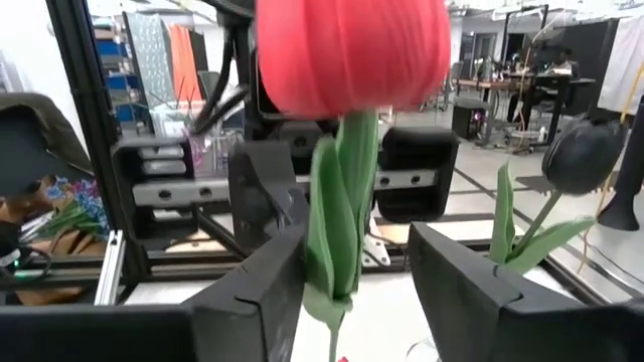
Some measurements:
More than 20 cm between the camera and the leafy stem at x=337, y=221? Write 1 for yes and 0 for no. 0
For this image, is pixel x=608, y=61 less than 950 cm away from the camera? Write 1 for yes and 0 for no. 1
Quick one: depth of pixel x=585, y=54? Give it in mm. 4288 mm
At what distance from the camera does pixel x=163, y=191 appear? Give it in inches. 6.8 in
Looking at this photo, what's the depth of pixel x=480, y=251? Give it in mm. 643 mm
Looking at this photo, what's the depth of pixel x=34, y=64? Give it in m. 3.395 m
